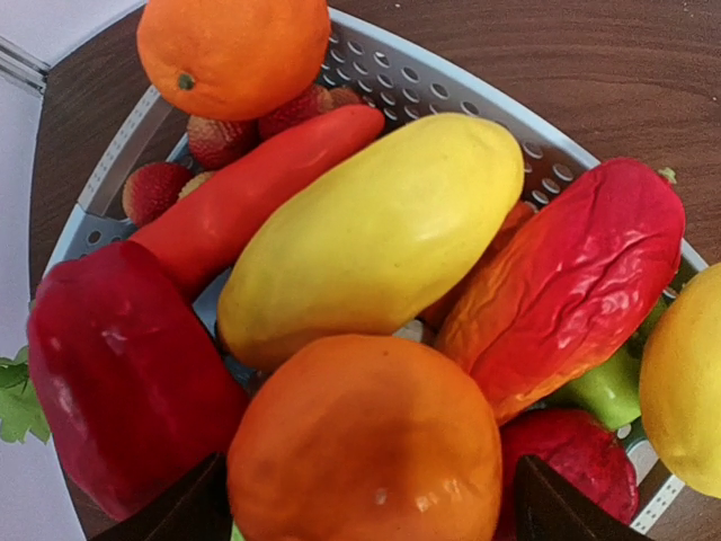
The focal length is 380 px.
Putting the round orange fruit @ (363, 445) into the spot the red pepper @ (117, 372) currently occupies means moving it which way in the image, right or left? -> left
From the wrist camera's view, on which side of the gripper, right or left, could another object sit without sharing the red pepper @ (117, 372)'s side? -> right
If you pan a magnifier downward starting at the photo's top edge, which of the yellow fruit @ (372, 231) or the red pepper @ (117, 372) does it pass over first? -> the yellow fruit
